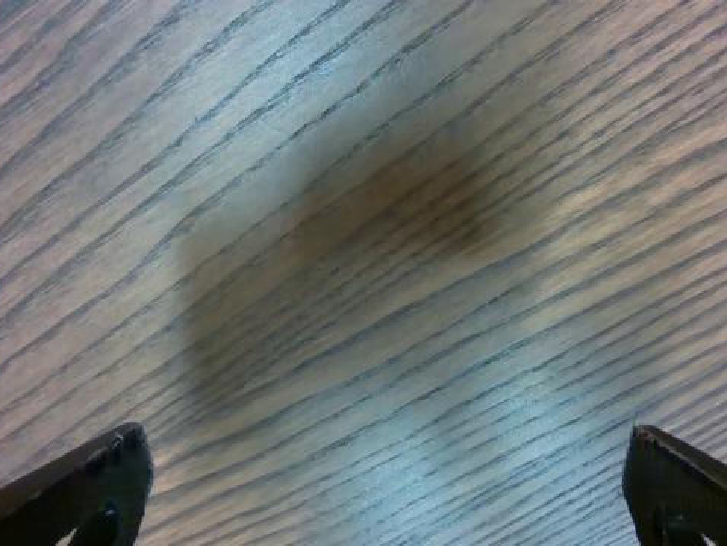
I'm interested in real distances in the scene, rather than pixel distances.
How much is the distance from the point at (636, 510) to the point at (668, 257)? about 8.2 cm
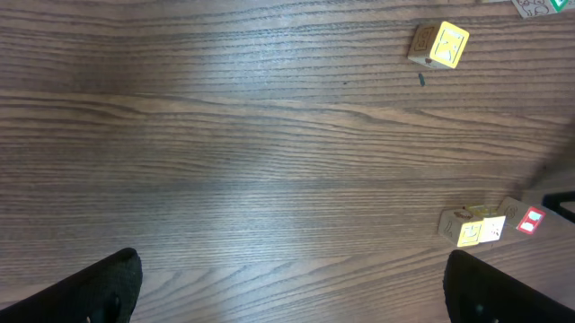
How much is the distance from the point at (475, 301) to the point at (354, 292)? about 28.7 cm
